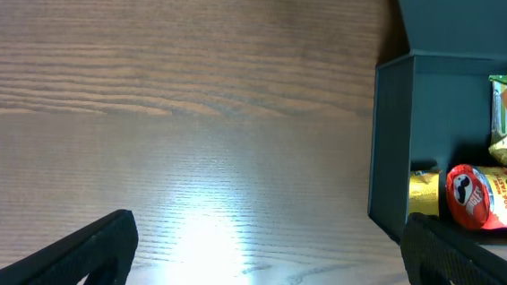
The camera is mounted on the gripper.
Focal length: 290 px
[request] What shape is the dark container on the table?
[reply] Rectangular, like a box.
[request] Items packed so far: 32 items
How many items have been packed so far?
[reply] So far, 32 items have been packed.
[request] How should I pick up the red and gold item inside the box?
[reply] Grip it gently from above.
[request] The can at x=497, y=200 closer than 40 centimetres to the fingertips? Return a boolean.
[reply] true
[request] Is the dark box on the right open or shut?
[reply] The dark box is open.
